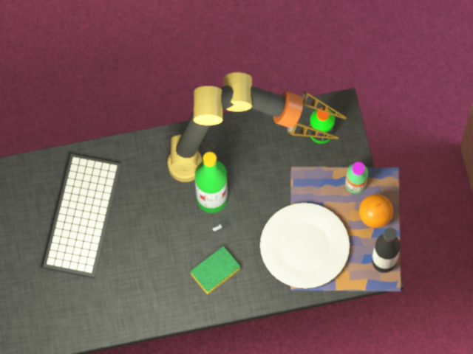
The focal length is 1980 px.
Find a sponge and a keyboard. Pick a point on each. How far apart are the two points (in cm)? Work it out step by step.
Sponge: pixel (215, 270), depth: about 481.4 cm
Keyboard: pixel (82, 216), depth: about 487.2 cm
Offset across the image: about 35.3 cm
Depth offset = 487.2 - 481.4 = 5.8 cm
Straight-line distance = sqrt(offset across the image^2 + depth offset^2) = sqrt(35.3^2 + 5.8^2) = 35.8 cm
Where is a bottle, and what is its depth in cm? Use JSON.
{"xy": [321, 125], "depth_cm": 484.8}
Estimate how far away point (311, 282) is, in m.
4.815
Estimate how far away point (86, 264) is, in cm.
483.5
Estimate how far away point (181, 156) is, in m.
4.796
